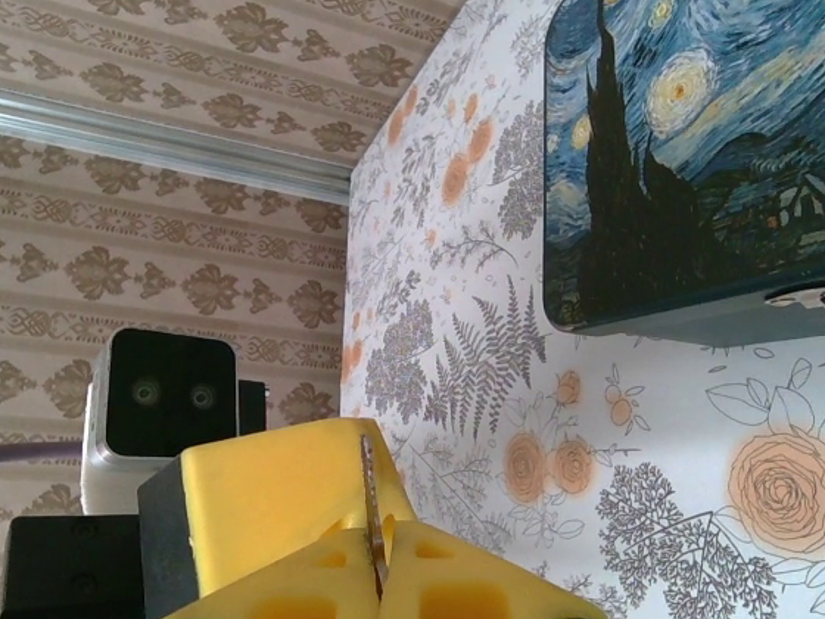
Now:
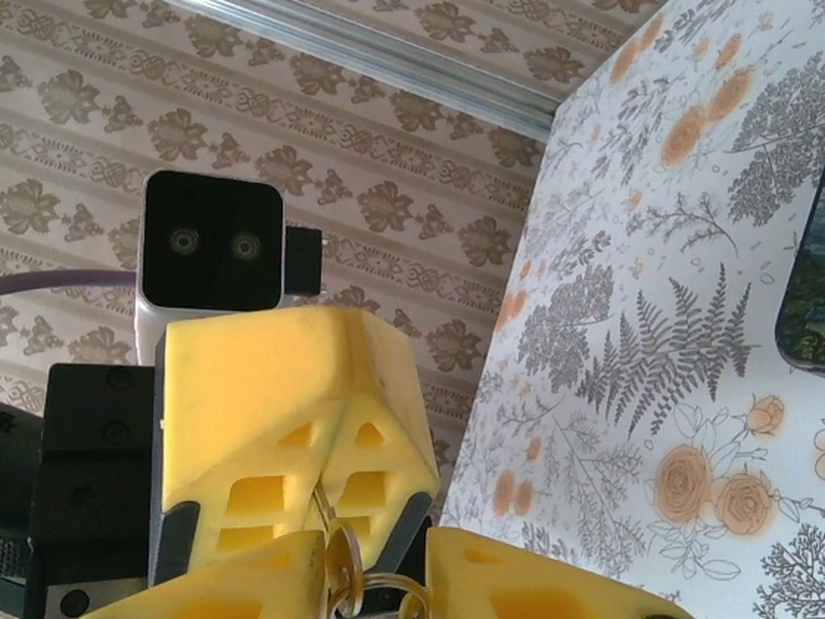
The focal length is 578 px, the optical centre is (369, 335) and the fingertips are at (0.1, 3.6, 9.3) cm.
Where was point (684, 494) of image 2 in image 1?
[528, 476]
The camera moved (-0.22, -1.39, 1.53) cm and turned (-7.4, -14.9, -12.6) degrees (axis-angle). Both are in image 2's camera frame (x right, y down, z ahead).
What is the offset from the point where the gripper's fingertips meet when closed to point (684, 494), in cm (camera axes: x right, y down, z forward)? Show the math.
In image 1: (528, 476)
Lens distortion: small
Without the rotation = (528, 476) rotated by (7.4, 14.9, 12.6) degrees = (667, 460)
Parallax in y = 460 − 494 = -34 px
Pixels from centre = 460 − 335 = 125 px
Depth = (focal length × move down − pixels from centre × move ahead) ÷ parallax = (578 × (-1.39) − 125 × 1.53) ÷ (-34) = (-803.42 − 191.25) ÷ (-34) = -994.67 ÷ (-34) = 29.3 cm
Right of the camera ≈ 16.2 cm
Down from the camera ≈ 8.1 cm
From the fingertips = (right, down, depth) − fingertips = (16.2, 8.1, 29.3) − (0.1, 3.6, 9.3) = (16.1, 4.5, 20.0) cm
Between the fingers? no
